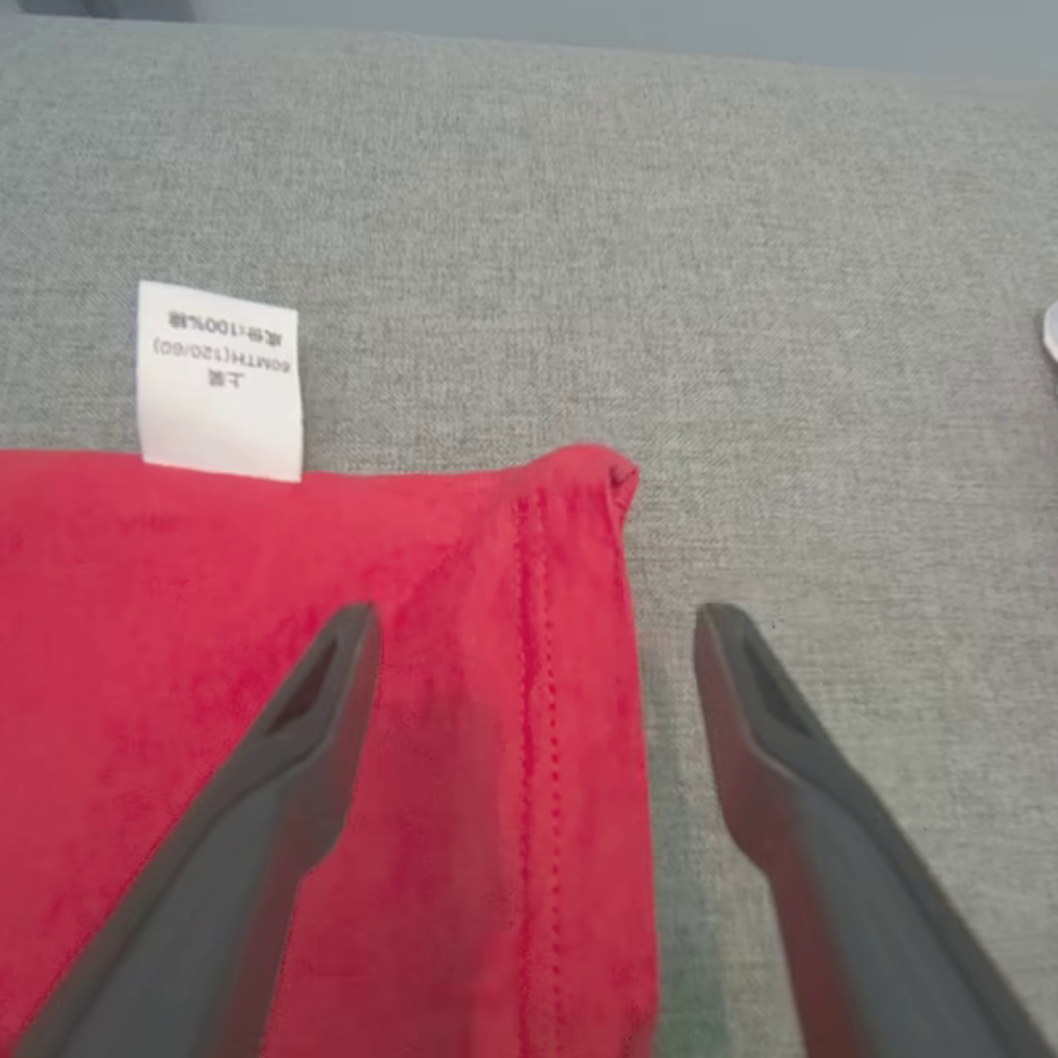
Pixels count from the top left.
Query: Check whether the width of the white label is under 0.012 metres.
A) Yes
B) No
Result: B
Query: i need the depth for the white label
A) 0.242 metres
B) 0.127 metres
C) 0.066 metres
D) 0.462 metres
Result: B
